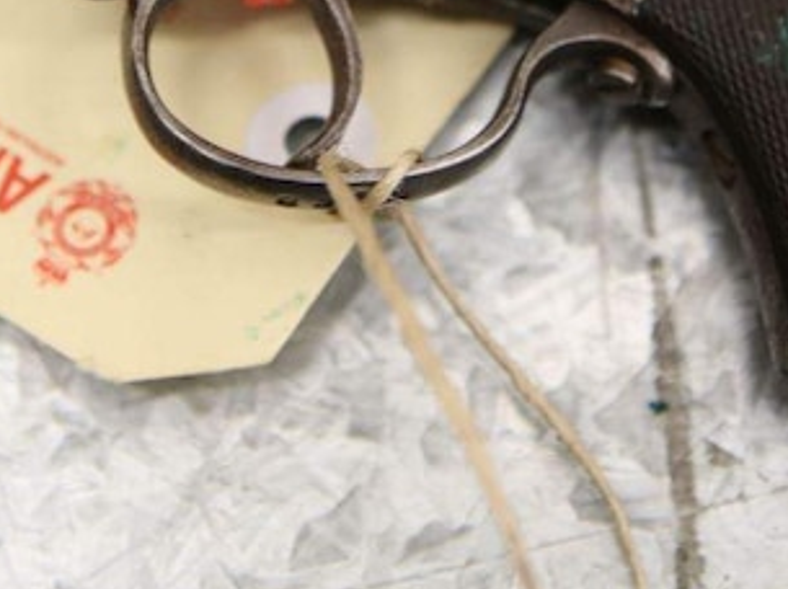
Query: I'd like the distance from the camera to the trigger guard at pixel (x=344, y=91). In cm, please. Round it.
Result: About 32 centimetres from the camera.
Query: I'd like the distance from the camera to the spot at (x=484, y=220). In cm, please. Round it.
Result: About 35 centimetres from the camera.
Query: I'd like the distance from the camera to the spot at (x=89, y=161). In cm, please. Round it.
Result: About 34 centimetres from the camera.
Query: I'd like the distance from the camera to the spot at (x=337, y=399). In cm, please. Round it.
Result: About 34 centimetres from the camera.
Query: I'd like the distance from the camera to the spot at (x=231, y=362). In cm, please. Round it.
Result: About 33 centimetres from the camera.
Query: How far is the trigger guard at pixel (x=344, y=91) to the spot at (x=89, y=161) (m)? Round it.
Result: That's roughly 0.04 metres.
